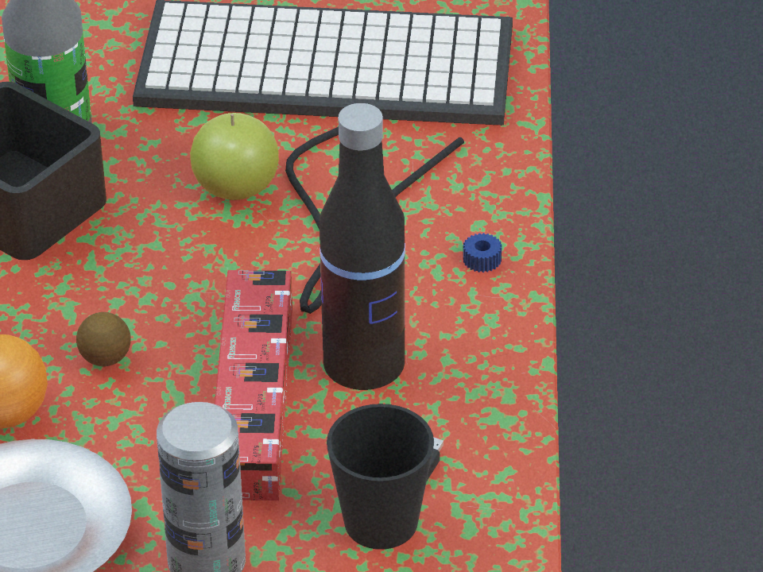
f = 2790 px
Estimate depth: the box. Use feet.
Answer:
6.5 ft
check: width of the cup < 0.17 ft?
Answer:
No
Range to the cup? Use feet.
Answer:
6.3 ft
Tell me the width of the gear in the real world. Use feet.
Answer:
0.1 ft
